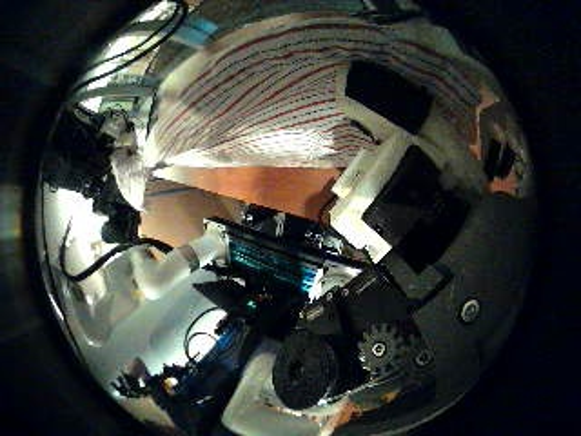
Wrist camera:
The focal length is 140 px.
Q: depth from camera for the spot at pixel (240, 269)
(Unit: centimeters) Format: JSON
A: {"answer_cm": 49.4}
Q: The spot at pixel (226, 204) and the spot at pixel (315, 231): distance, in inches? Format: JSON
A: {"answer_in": 47.4}
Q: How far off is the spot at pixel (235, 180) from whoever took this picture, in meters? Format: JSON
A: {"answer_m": 0.334}
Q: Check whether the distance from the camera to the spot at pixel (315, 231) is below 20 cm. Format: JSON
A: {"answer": false}
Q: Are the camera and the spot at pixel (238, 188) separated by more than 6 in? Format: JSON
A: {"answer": true}
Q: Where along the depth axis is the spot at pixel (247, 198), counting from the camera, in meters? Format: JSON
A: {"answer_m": 0.333}
